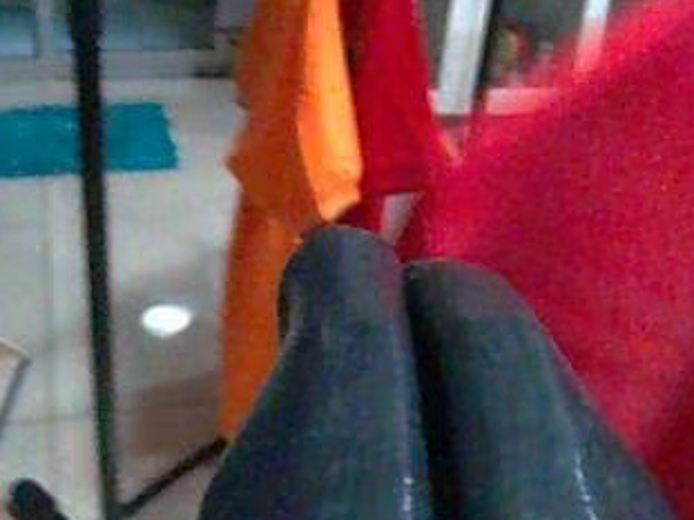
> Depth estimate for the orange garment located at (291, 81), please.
Around 30.8 inches.
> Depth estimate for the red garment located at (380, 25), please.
Around 33.5 inches.
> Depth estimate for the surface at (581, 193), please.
Around 4.7 inches.
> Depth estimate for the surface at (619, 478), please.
Around 2.6 inches.
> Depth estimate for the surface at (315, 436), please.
Around 2.5 inches.
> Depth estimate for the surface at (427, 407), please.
Around 2.9 inches.
